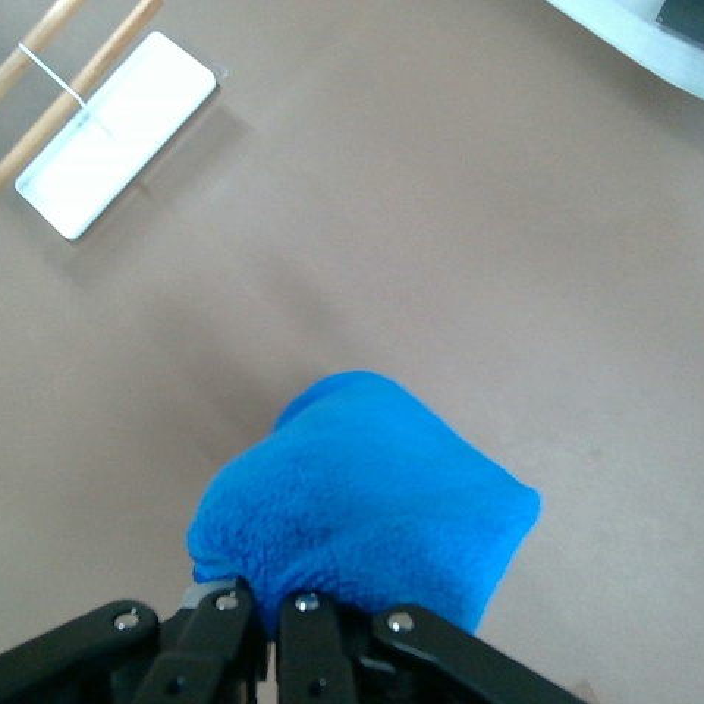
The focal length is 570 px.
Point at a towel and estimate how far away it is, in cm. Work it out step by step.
Pixel: (363, 505)
Endpoints: (249, 450), (482, 610)
Span in pixels = √((482 - 249)² + (610 - 450)²) = 283 px
Actual span ≈ 7.4 cm
Depth = focal length · actual span / span in pixels = 570 · 7.4 / 283 = 14.9 cm
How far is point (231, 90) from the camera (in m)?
0.615
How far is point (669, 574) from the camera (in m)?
0.456
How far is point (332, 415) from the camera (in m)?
0.174
